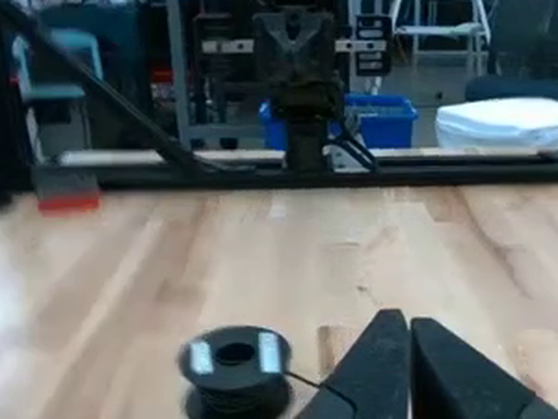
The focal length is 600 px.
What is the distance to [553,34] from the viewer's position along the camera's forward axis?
2.788m

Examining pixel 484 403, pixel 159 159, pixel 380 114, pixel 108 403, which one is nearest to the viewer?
pixel 484 403

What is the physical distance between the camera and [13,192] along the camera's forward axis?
76.9cm

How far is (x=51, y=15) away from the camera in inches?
96.13

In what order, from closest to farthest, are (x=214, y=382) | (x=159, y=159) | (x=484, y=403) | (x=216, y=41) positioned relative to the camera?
1. (x=484, y=403)
2. (x=214, y=382)
3. (x=216, y=41)
4. (x=159, y=159)

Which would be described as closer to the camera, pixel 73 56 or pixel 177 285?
pixel 177 285

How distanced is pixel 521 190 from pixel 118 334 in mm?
504

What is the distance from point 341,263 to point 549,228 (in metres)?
0.234

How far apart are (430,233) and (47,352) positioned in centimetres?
36.6

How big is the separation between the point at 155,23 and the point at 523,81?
5.575ft

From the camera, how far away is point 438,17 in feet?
15.482

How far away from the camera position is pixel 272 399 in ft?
1.182

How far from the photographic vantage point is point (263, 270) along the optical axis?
1.780 feet

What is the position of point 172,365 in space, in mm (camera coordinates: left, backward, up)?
(71, -415, -106)

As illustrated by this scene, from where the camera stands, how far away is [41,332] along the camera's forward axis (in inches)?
18.30

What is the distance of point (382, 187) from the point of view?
739mm

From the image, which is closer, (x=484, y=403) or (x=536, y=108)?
(x=484, y=403)

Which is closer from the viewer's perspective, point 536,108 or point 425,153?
point 425,153

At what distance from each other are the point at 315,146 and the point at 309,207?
0.096m

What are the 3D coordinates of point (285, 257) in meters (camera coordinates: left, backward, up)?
(-0.008, -0.565, -0.046)

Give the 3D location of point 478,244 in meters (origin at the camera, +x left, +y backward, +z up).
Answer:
(-0.197, -0.571, -0.035)

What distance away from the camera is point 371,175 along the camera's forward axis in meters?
0.743

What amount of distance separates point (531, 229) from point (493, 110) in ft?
4.544
